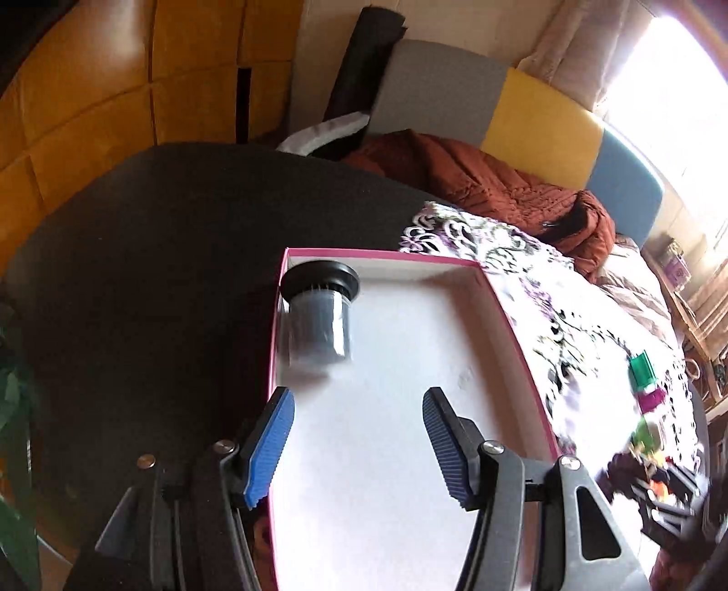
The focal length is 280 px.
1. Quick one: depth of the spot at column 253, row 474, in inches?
2.6
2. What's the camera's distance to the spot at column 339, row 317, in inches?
7.2
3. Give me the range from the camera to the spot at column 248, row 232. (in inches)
11.1
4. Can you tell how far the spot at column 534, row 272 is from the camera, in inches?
13.1
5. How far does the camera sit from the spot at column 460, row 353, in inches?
8.8
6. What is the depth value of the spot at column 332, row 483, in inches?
5.9
